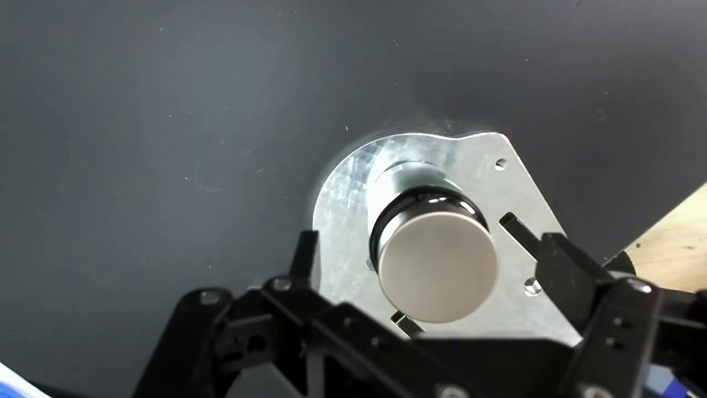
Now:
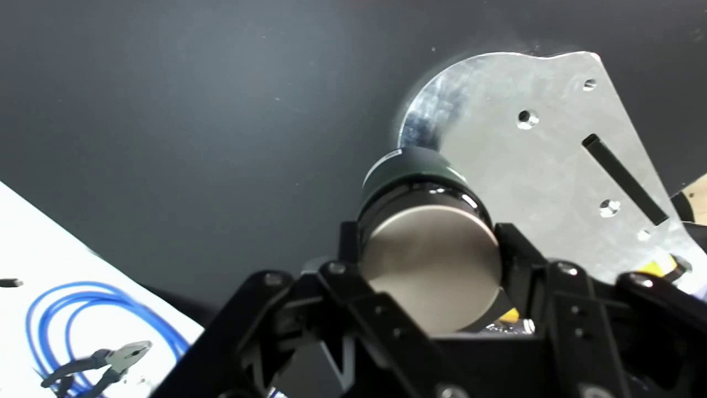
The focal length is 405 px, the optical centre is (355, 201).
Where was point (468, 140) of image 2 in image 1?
hidden
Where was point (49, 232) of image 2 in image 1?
out of view
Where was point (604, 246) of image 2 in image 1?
[533, 326]
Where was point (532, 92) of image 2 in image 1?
[445, 170]
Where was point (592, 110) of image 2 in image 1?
[506, 189]
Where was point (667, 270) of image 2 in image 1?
hidden
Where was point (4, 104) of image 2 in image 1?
out of view
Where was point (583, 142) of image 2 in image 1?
[500, 221]
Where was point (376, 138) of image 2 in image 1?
[291, 216]
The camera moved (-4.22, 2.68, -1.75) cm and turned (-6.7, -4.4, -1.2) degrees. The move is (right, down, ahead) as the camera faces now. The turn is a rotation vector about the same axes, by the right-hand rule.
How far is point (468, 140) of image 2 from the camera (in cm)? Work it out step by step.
Same point in image 1: hidden, so can't triangulate
Estimated depth ≈ 31.4 cm
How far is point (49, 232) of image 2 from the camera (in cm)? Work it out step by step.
Same point in image 1: out of view, so can't triangulate
Estimated depth ≈ 41.3 cm
